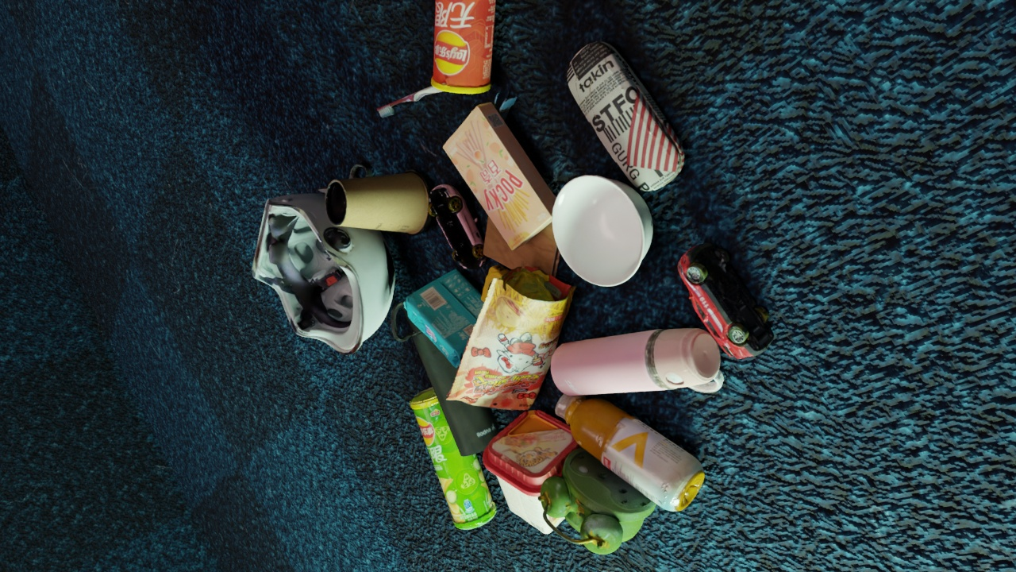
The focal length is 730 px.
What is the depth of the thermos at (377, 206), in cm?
99.6
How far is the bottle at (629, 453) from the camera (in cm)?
85.9
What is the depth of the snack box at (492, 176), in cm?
86.1
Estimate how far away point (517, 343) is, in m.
0.880
